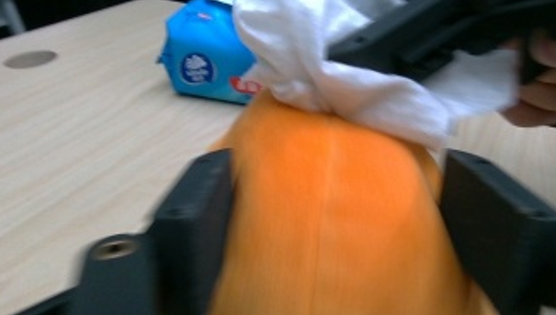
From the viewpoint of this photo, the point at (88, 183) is 10 inches away.
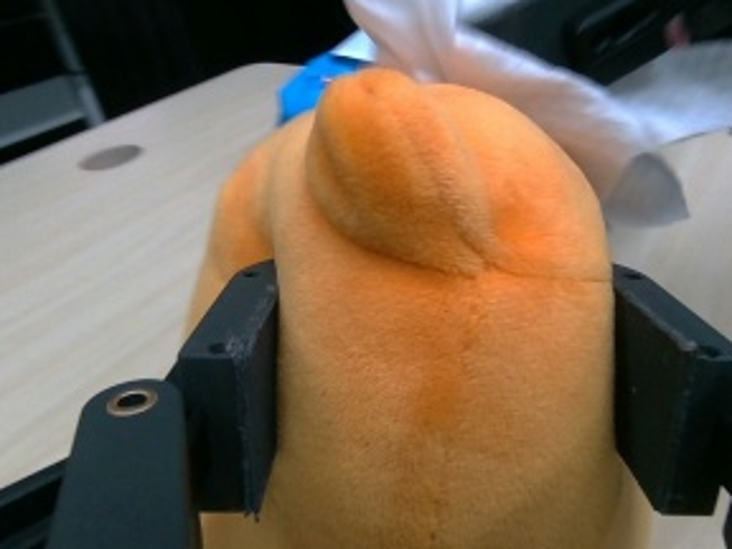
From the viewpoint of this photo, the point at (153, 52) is 67 inches away.
